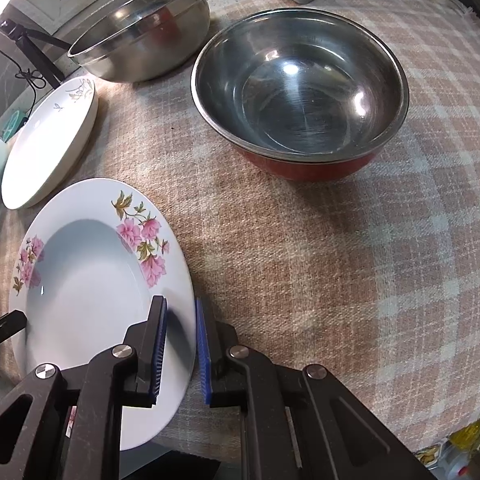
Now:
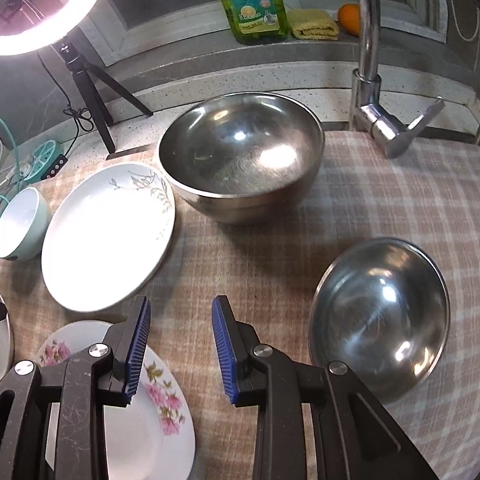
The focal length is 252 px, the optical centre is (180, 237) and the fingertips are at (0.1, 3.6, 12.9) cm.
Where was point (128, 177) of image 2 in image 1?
[67, 95]
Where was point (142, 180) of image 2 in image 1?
[77, 92]
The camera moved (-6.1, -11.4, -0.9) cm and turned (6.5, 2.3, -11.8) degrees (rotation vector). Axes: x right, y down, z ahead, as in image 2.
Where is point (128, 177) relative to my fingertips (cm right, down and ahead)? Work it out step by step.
Match in image 1: (67, 95)
Lens distortion: too large to triangulate
Estimated depth ≈ 30.2 cm
Right of the camera ≈ -6.4 cm
Down from the camera ≈ -7.5 cm
Offset = (right, down, depth) - fingertips = (-6.4, -7.5, 30.2) - (0.1, 3.6, 12.9) = (-6.5, -11.1, 17.3) cm
Is that point where the fingertips would close? no
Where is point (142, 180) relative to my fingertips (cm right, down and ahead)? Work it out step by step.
Match in image 1: (77, 92)
Lens distortion: too large to triangulate
Estimated depth ≈ 29.4 cm
Right of the camera ≈ -4.6 cm
Down from the camera ≈ -6.8 cm
Offset = (right, down, depth) - fingertips = (-4.6, -6.8, 29.4) - (0.1, 3.6, 12.9) = (-4.7, -10.4, 16.5) cm
Is that point where the fingertips would close? no
